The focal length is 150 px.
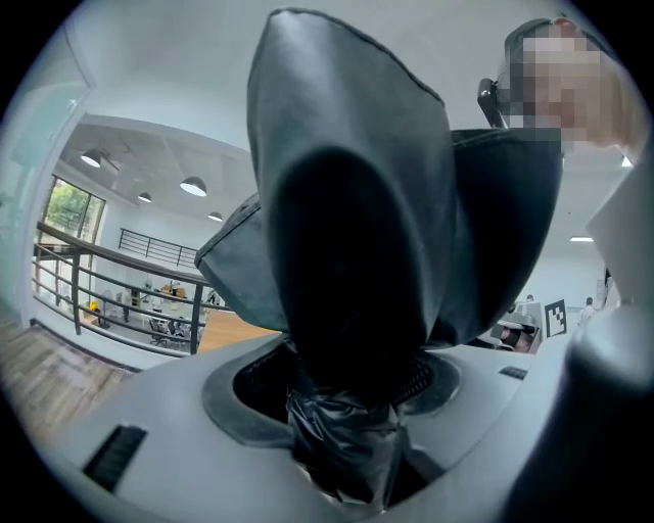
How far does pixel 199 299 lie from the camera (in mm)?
1056

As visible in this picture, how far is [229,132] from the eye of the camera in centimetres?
104.9

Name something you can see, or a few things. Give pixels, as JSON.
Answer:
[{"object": "bundled black umbrella", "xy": [347, 255]}]
